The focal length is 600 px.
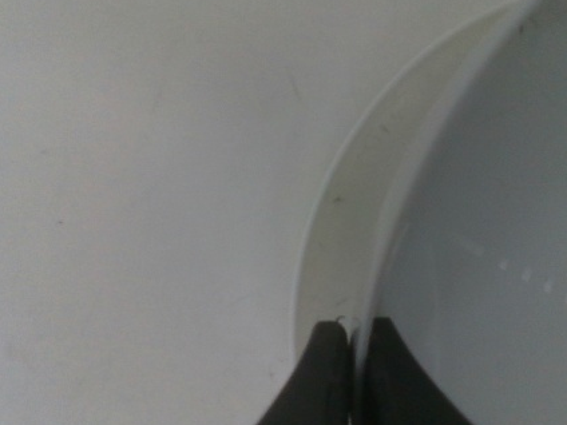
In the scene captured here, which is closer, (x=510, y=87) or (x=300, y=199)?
(x=510, y=87)

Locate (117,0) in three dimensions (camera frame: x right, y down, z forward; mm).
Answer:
(-43, -55, 162)

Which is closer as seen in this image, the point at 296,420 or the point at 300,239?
the point at 296,420

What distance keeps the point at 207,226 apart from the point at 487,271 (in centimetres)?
8.1

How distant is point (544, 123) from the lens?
0.384 feet

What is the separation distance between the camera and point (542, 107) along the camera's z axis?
0.382 ft

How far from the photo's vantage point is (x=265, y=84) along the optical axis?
0.171 metres

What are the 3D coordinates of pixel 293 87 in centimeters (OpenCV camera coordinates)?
(0.3, -3.6, 17.2)

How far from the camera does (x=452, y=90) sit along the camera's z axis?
0.160 m

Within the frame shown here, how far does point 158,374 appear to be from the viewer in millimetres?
175

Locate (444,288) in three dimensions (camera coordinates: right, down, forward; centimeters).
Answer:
(3.4, 1.6, 12.5)

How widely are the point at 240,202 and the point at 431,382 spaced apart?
9.6 cm

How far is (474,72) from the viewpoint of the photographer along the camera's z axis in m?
0.157

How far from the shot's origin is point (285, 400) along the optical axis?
3.40 inches

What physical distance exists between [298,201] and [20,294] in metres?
0.077

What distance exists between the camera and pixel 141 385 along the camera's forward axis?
0.572 feet

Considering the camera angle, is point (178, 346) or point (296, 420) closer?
point (296, 420)

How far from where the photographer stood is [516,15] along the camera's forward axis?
16.6cm

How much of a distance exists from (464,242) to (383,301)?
0.023 m

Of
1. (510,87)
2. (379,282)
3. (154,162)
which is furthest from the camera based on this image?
(154,162)

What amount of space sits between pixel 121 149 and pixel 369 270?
75 millimetres

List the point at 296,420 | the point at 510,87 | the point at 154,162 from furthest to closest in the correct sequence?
the point at 154,162 > the point at 510,87 > the point at 296,420

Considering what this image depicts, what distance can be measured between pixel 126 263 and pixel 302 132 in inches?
2.39
